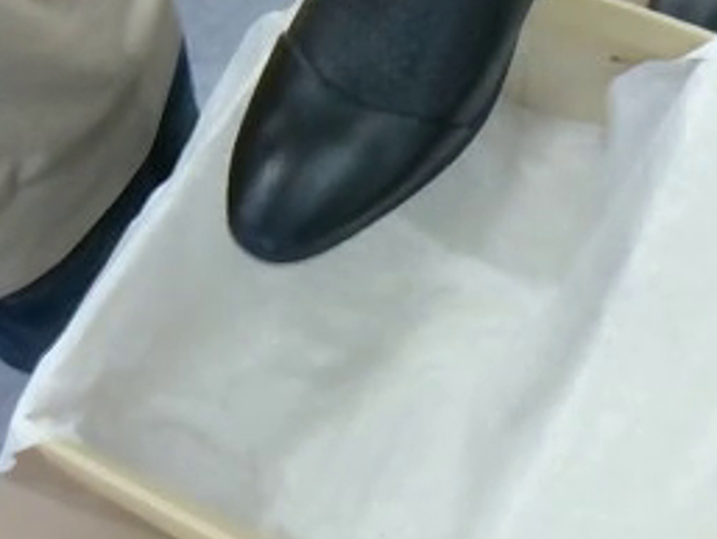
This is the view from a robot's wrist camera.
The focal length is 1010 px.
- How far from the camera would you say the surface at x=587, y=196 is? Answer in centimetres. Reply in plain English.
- The surface at x=587, y=196 has a depth from the camera of 59.1 centimetres.
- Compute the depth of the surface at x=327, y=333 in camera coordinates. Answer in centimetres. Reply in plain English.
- The surface at x=327, y=333 is at a depth of 56.6 centimetres.
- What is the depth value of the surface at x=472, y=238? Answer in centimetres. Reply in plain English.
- From where the picture was taken, the surface at x=472, y=238 is about 58.5 centimetres away.
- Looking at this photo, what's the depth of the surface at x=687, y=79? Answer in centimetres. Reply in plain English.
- Looking through the camera, the surface at x=687, y=79 is about 49.1 centimetres away.
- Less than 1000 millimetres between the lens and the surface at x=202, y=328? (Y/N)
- Y
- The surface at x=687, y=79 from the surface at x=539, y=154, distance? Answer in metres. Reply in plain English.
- Taking depth into account, the surface at x=687, y=79 and the surface at x=539, y=154 are 0.133 metres apart.
